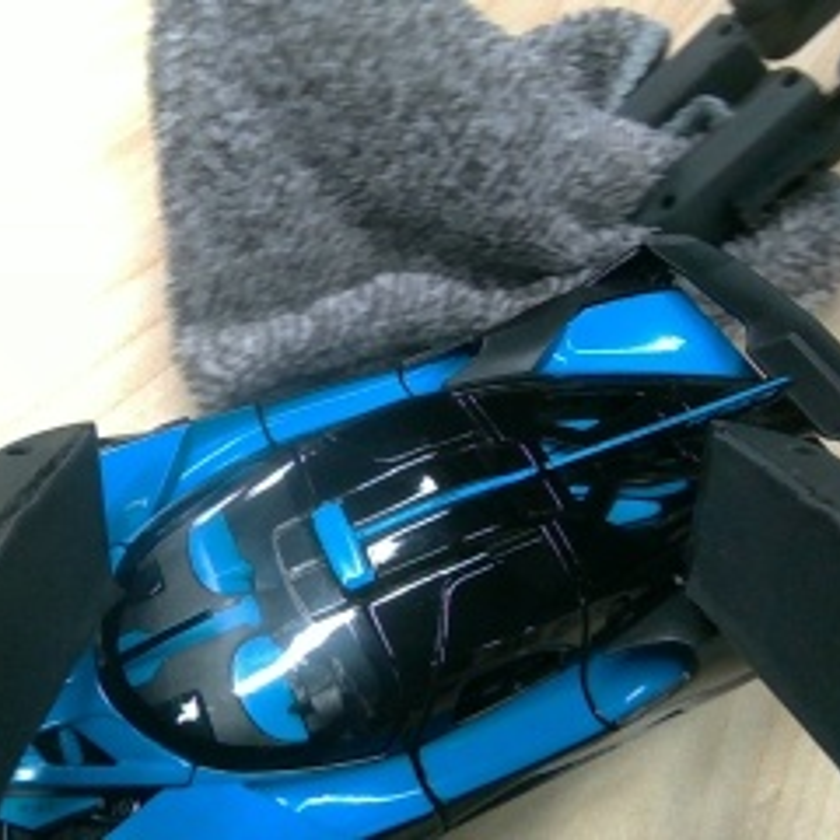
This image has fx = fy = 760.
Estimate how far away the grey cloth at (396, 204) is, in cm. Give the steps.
True size ≈ 8.5 cm
Opposite edges: (166, 204), (635, 204)
Size in pixels = 635 − 166 = 469 px
Depth = focal length × true size ÷ size in pixels = 760 × 8.5 ÷ 469 = 13.8 cm
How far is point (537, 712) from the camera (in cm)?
9.4
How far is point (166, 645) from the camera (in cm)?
9.6
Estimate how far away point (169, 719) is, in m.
0.092
